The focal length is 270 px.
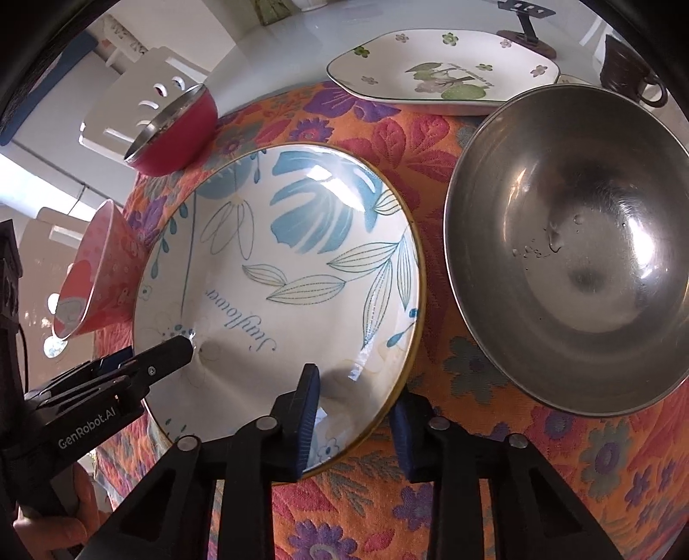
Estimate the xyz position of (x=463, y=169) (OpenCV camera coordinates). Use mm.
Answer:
(46, -53, 87)

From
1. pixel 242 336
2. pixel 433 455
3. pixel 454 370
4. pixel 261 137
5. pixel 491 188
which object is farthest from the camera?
pixel 261 137

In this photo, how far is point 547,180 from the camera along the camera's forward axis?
8.2 cm

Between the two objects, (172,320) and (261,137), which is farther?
(261,137)

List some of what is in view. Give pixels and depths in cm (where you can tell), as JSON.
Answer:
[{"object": "dark cup", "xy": [625, 73]}, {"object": "flowered white plate", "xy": [444, 73]}, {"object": "large white plate", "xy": [280, 259], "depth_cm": 15.1}, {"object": "big steel bowl", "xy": [573, 250]}]

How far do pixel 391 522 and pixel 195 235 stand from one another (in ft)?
0.750

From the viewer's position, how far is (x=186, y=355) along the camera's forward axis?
0.480 ft

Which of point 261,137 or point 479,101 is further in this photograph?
point 261,137

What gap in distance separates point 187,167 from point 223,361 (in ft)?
0.727

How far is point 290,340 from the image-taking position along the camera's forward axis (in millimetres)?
138

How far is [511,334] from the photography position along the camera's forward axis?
0.087 m

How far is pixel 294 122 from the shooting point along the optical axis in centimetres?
18.7

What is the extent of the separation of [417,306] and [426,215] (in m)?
0.065

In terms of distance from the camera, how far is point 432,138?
0.481ft

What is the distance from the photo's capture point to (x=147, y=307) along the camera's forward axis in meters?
0.159

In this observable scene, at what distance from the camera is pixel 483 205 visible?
94 millimetres

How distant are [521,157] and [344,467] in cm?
16.8

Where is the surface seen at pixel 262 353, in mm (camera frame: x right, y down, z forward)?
(-47, 27, 141)
